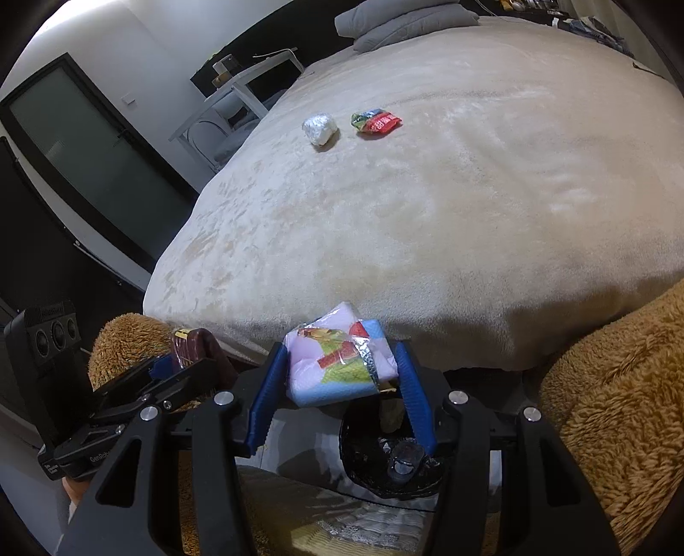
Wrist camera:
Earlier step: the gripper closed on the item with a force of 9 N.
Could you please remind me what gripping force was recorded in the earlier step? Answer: The gripping force recorded in the earlier step was 9 N.
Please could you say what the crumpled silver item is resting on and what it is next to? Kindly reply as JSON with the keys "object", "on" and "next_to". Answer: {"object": "crumpled silver item", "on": "bed", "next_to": "red and green wrapper"}
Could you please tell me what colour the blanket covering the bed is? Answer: Cream or light beige
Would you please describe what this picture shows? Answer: A gripper with blue pads holds a colourful packet in front of a bed with a pale blanket, with two small crumpled items on the bed and a bin lined with black plastic below.
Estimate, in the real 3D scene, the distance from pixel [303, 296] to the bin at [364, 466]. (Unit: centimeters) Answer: 40.0 centimetres
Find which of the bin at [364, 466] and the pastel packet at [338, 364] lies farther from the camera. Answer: the bin
